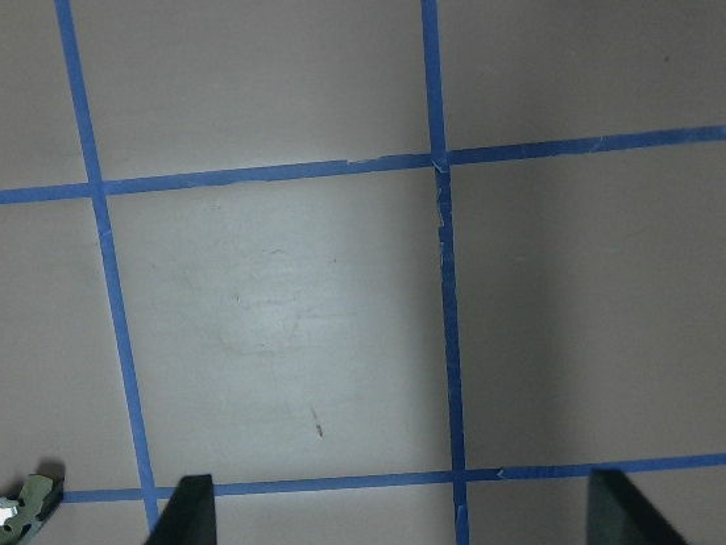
Question: Is it point x=639, y=175 or point x=453, y=543 that's closer to the camera?
Answer: point x=639, y=175

Question: Is it point x=127, y=115 or point x=366, y=514 that's closer to the camera?
Answer: point x=127, y=115

Question: What's the depth to point x=16, y=335, in mm? Digits only.
Answer: 452

Question: Find the distance between point x=167, y=236 and the camera. Measure in mm. Digits only.
Answer: 433

Question: Can you tell if point x=598, y=265 is more than 900 mm away from the camera?
Answer: Nope.

Question: Find the distance between point x=598, y=265 and point x=366, y=514. Measure in mm. Digits only.
Answer: 257

Question: Any idea how far point x=167, y=236 is from point x=16, y=335, in mm? Digits only.
Answer: 142

